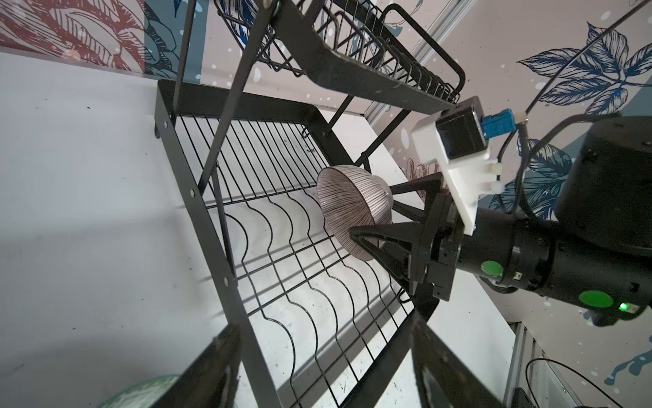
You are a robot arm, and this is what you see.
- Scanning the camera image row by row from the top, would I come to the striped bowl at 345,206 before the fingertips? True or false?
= True.
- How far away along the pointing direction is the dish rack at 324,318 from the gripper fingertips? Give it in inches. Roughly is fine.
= 6
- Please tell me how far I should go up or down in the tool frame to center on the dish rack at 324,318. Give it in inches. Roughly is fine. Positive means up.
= -7
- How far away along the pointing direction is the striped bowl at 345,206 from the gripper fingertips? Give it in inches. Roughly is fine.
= 7
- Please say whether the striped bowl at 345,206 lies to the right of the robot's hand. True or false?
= True.
